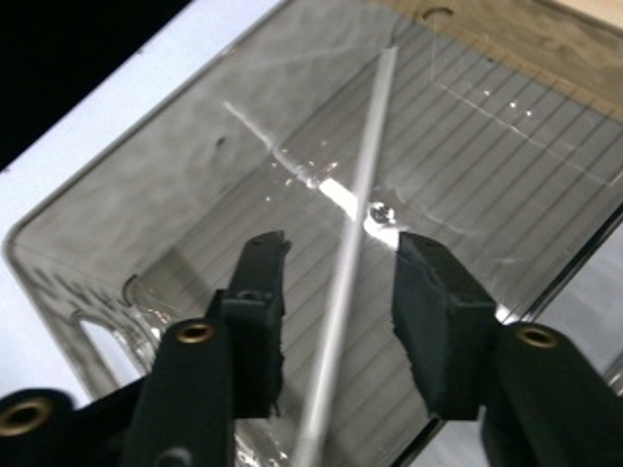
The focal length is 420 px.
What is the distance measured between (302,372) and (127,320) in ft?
0.304

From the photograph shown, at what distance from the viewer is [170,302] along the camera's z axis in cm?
22.3

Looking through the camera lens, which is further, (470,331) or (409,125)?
(409,125)

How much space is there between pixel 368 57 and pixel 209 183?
0.397 ft

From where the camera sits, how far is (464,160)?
0.219 metres

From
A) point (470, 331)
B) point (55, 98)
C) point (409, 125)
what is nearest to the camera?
point (470, 331)

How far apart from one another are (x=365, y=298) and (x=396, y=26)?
0.168 metres

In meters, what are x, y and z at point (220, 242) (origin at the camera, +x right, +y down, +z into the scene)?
(-0.050, 0.005, 0.230)

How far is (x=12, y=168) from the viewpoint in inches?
11.24

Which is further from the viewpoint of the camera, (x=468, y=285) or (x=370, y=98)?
(x=370, y=98)

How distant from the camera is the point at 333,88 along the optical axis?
0.247m

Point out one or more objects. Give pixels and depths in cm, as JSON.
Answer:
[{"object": "white chopstick", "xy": [349, 259], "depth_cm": 21.1}]

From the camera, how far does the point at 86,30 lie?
0.308 metres

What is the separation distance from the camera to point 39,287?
15.6cm

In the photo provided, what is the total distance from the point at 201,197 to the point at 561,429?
203mm

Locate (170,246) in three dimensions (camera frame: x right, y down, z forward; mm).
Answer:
(-79, 7, 234)

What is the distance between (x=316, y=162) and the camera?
0.236 m

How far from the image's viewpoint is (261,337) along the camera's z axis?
0.242 feet
